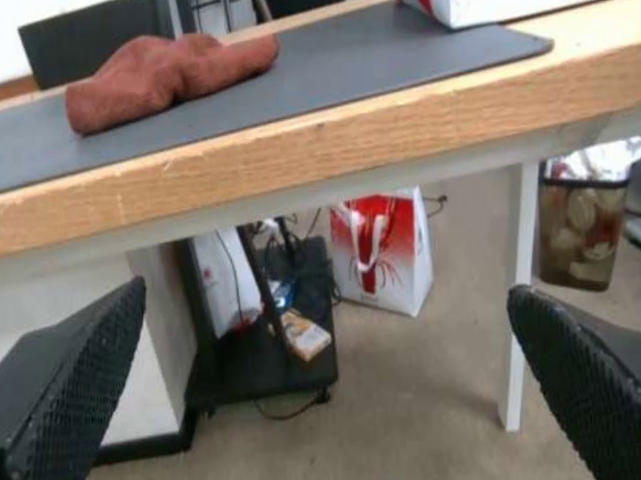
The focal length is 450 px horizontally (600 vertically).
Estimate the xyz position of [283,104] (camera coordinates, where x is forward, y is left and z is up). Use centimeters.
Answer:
(24.4, 2.1, 5.5)

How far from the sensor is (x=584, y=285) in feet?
4.48

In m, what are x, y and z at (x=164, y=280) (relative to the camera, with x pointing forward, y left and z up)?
(1.116, 0.405, -0.079)

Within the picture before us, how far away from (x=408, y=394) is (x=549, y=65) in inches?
39.08

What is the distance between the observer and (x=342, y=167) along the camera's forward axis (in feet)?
0.70

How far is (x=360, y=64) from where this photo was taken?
284mm

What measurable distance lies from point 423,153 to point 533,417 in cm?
96.7

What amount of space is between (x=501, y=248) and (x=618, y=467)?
4.925 feet

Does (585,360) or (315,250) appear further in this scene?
(315,250)

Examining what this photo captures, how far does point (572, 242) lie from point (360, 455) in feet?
2.59

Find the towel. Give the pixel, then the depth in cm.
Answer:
[160, 79], 29.5 cm

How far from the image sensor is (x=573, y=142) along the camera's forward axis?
0.748ft

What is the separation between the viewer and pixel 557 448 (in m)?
0.95

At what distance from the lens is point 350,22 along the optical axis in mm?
485

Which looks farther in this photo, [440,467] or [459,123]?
[440,467]

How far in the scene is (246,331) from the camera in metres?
1.28

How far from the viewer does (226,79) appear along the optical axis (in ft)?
1.03

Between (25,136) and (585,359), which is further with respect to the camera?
(25,136)
